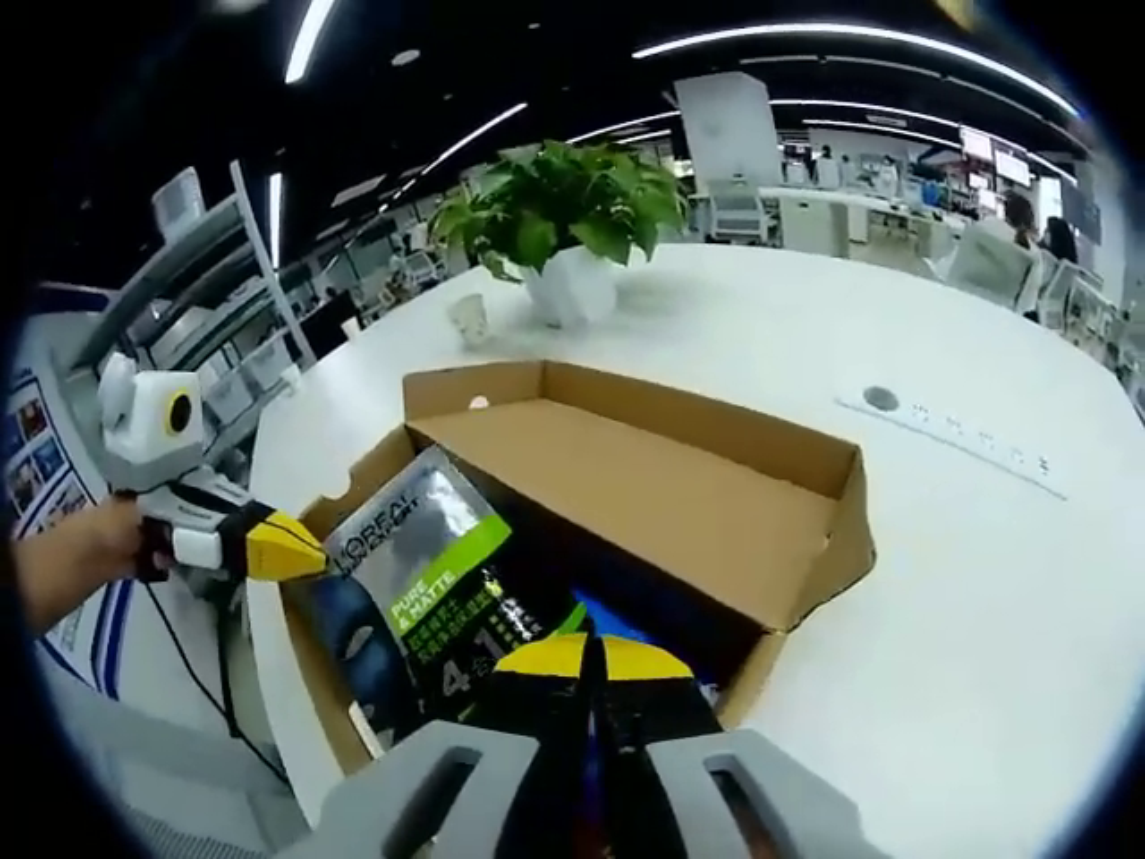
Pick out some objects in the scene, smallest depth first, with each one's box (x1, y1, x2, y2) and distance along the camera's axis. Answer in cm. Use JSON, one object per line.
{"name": "blue package", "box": [308, 576, 417, 736], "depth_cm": 14.6}
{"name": "brown cardboard box", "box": [286, 361, 875, 773], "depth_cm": 17.8}
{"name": "green potted plant", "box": [431, 141, 685, 326], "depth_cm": 42.3}
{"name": "paper cup", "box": [447, 293, 488, 347], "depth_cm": 59.9}
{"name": "white office chair", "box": [778, 197, 850, 258], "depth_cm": 204.0}
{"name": "white office chair", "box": [708, 183, 769, 243], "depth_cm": 240.1}
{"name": "white office chair", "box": [404, 251, 438, 295], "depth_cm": 442.0}

